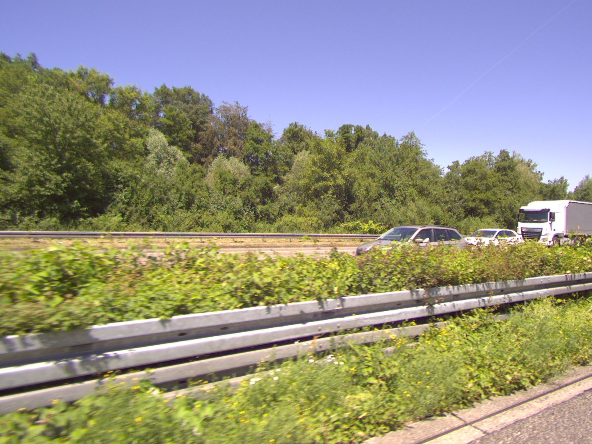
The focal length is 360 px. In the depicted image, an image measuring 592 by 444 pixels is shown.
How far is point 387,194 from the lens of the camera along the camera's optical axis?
35.1m

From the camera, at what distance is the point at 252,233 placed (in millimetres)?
23095

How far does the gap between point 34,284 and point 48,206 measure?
21012mm

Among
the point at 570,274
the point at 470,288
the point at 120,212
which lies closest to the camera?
the point at 470,288

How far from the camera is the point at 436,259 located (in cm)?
437

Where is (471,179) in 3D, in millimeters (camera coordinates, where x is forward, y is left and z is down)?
(46592, -22844, -5325)

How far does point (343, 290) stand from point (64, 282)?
251 cm

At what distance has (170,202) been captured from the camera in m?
25.9

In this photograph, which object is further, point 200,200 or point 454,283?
point 200,200

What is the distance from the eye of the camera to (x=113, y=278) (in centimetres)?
347

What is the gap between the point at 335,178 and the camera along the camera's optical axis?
2999cm

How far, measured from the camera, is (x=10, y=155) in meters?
23.0

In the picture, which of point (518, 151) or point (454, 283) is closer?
point (454, 283)

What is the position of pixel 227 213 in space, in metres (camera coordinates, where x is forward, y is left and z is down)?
(25.59, 4.78, -0.55)

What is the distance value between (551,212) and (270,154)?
1580 inches

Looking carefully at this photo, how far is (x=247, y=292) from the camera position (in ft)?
10.5

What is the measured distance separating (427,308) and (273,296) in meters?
1.95

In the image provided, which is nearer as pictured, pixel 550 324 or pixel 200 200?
pixel 550 324

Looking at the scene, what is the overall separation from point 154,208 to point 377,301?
2282cm

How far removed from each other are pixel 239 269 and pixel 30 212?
21.3 metres

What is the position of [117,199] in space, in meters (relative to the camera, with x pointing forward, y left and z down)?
(23.27, 11.17, -1.32)

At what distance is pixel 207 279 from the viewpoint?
3.24m

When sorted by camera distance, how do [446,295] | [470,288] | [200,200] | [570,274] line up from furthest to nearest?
[200,200] → [570,274] → [470,288] → [446,295]
